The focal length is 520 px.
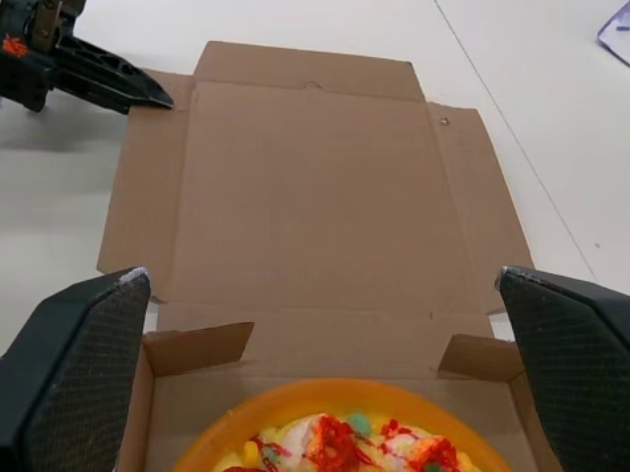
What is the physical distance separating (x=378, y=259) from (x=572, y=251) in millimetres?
132

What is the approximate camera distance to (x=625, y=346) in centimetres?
7.0

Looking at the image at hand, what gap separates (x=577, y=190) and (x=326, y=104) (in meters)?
0.198

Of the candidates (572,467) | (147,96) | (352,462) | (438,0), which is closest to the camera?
(572,467)

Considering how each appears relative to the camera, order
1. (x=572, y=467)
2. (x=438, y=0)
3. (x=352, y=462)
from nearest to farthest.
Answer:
1. (x=572, y=467)
2. (x=352, y=462)
3. (x=438, y=0)

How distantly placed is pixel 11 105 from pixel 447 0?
47.6 cm

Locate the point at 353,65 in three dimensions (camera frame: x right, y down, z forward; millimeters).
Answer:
(33, -149, 457)

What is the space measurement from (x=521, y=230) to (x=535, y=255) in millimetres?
22

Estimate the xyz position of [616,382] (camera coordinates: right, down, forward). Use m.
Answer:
(0.040, 0.020, 0.071)

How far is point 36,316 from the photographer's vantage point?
7.1 centimetres

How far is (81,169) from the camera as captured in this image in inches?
12.85

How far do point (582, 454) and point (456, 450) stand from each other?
0.170 metres

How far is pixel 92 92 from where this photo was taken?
0.323m

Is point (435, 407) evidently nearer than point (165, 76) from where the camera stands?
Yes

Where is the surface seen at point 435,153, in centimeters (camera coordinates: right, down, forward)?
(8.9, -6.2, 39.1)

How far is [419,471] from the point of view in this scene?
217 mm

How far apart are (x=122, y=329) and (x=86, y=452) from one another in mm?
21

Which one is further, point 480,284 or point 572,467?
point 480,284

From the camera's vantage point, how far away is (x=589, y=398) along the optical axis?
76mm

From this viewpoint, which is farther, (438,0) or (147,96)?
(438,0)

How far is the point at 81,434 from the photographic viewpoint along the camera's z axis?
0.067 meters

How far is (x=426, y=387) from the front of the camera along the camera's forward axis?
10.49 inches

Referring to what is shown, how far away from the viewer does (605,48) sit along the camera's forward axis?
1.918ft
